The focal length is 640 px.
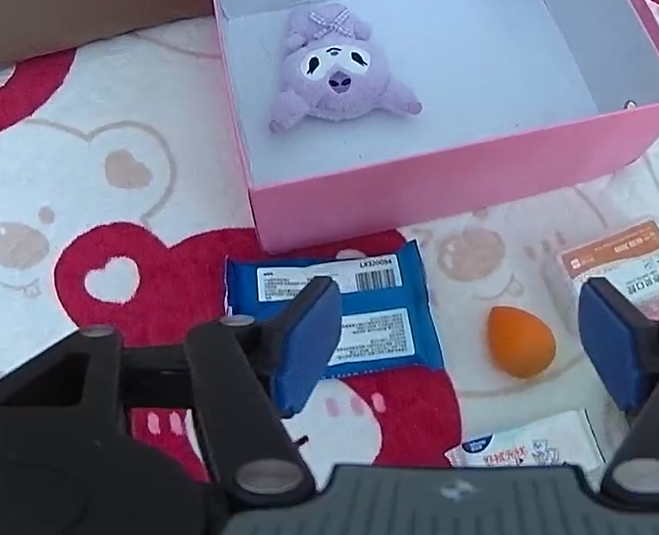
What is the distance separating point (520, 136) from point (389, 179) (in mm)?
76

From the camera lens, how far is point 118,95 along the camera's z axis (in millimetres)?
452

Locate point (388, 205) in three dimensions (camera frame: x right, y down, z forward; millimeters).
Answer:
(36, -37, 386)

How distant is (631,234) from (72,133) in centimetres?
40.6

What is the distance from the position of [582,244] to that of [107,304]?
1.084 ft

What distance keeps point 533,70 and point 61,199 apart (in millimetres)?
375

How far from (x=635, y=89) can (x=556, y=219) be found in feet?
0.371

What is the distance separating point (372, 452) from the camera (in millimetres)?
385

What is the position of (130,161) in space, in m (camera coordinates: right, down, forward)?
(-0.144, -0.070, 0.439)

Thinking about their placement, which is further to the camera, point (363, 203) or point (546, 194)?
point (546, 194)

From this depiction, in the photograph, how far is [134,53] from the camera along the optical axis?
46.3 cm

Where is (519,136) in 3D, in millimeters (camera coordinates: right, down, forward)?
(103, -71, 334)

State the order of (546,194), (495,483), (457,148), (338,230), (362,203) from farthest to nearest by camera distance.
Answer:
1. (546,194)
2. (338,230)
3. (362,203)
4. (457,148)
5. (495,483)

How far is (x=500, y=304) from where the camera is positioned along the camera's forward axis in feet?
1.380

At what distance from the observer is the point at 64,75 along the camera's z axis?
0.454 metres

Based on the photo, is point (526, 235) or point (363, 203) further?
point (526, 235)

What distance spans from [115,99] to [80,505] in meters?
0.437

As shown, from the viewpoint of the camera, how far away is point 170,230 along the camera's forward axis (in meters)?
0.425

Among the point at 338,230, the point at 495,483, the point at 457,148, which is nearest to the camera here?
the point at 495,483

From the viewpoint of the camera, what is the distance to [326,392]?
0.397m

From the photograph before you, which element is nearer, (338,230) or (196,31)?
(338,230)

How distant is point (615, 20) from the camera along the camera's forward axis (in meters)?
0.411

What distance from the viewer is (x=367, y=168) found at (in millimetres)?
325
